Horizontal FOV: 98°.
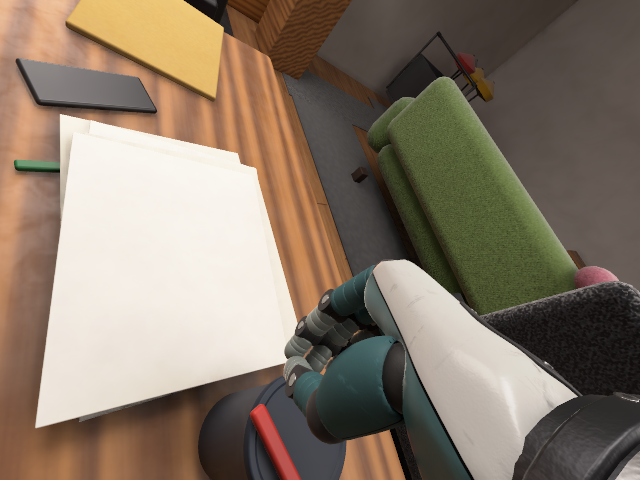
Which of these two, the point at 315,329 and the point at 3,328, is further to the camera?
the point at 3,328

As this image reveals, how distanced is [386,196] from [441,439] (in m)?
2.60

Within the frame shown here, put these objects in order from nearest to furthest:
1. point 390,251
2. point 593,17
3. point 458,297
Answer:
point 458,297
point 390,251
point 593,17

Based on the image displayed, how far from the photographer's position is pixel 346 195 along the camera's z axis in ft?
6.92

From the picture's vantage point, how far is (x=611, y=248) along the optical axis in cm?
312.1

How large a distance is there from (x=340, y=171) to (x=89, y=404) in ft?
7.01

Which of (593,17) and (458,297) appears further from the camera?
(593,17)

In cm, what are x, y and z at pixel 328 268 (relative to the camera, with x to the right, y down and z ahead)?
(1.6, 5.4, 52.0)

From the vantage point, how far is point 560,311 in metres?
0.46

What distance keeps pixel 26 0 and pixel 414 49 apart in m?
3.94

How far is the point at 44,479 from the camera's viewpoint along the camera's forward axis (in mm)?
215

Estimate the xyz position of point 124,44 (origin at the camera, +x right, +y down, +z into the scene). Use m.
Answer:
(-0.318, -0.318, 0.449)

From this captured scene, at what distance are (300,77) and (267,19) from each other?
0.49 m

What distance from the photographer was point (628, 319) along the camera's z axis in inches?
15.77

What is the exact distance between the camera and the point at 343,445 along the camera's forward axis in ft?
0.79

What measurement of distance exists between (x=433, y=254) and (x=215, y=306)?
5.447ft

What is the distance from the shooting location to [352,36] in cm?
304.0

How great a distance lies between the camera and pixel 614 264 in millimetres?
3099

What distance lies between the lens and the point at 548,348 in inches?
18.33

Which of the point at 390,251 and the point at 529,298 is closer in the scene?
the point at 529,298

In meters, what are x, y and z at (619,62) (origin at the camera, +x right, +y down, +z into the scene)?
(3.394, -2.011, 3.132)

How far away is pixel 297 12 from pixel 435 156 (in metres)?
1.48

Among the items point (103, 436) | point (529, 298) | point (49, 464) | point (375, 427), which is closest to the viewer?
point (375, 427)
